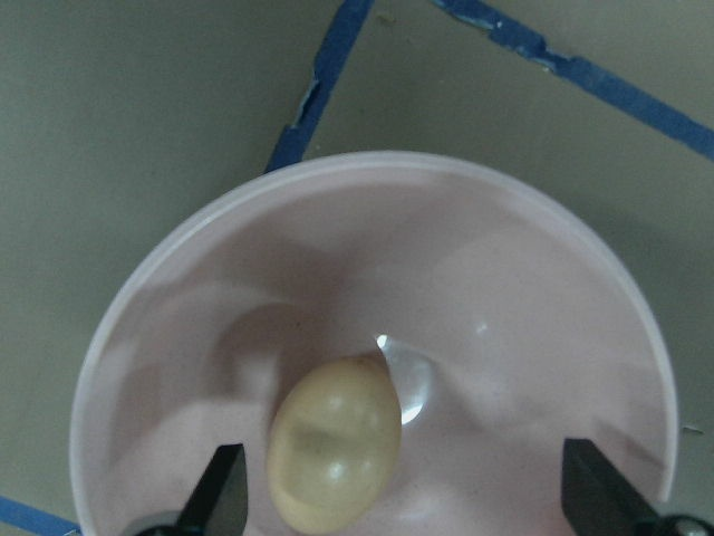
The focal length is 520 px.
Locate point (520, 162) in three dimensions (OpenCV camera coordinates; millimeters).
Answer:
(59, -39, 189)

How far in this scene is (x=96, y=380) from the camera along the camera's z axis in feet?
0.397

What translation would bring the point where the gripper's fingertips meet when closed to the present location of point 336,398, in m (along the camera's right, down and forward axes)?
(-0.020, -0.017, 0.002)

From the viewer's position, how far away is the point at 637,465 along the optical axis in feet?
0.471

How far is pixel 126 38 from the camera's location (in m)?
0.175

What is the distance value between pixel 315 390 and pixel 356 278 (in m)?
0.041

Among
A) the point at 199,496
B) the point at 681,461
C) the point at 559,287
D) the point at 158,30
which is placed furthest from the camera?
the point at 681,461

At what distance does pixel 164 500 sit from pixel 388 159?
4.54 inches

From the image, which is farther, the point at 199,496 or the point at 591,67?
the point at 591,67

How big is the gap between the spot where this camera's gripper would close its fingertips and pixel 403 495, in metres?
0.040

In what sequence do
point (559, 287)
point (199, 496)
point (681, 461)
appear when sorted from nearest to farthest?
point (199, 496), point (559, 287), point (681, 461)

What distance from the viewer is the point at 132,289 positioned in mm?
117

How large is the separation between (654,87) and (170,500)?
8.45 inches

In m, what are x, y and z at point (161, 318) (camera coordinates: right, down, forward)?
(-0.053, 0.013, 0.138)

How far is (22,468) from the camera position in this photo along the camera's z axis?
0.193m

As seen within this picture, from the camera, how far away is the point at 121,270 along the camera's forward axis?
0.186 m

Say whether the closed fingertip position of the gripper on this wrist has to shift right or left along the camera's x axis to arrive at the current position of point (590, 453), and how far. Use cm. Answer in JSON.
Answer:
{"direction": "right", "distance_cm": 4.7}

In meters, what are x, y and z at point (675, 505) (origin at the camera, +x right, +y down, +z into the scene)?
(0.131, 0.098, 0.213)

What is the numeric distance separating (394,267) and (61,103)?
0.127 m

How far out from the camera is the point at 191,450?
164 mm

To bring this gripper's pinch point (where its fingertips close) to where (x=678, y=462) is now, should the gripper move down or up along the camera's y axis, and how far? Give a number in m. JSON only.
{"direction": "down", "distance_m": 0.021}

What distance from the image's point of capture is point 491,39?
0.183m

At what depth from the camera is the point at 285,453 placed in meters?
0.163

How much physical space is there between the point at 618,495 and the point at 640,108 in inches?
5.51

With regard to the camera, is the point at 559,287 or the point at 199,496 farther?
the point at 559,287

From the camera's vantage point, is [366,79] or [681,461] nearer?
[366,79]

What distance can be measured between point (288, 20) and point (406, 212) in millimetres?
81
